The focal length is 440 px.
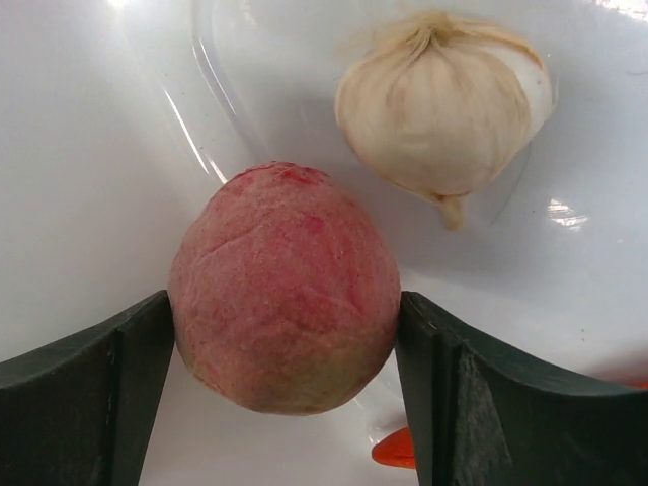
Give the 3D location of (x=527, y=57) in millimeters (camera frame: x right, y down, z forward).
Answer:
(52, -48, 114)

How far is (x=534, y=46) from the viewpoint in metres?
0.12

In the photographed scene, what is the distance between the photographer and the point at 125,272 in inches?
8.67

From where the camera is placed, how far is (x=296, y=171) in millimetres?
128

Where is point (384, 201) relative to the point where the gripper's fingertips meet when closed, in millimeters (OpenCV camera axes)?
(34, -33, 5)

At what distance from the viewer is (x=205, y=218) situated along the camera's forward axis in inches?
4.89

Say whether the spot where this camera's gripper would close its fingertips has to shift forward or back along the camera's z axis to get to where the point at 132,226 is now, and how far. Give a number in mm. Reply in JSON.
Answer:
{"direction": "forward", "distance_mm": 56}

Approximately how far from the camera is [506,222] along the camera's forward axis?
0.14 meters

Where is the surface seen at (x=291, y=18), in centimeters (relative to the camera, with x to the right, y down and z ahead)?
(-1.0, -6.8, 13.2)

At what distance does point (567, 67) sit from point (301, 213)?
0.08m

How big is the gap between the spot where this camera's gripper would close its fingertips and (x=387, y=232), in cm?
4.4

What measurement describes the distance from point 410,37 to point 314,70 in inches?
1.34

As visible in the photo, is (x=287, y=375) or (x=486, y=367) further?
(x=287, y=375)

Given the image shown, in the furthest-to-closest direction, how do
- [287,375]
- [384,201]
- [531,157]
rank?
[384,201] > [531,157] > [287,375]

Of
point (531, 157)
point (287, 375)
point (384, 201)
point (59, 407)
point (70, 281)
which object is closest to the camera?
point (59, 407)

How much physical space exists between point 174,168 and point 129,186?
0.097ft

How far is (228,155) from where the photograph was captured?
166mm

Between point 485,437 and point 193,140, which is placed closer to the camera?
point 485,437

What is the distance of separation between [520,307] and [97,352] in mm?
135

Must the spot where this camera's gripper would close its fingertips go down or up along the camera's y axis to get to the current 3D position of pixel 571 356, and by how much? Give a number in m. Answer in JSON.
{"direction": "down", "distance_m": 0.023}

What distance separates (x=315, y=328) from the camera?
0.358 ft

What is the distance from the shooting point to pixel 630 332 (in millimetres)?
148

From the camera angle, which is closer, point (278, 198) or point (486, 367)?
point (486, 367)

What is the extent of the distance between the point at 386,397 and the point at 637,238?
4.79 inches

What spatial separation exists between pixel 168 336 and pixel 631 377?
15.8 centimetres

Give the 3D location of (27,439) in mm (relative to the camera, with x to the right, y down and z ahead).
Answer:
(-45, 30, 64)

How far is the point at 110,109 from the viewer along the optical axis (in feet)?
0.57
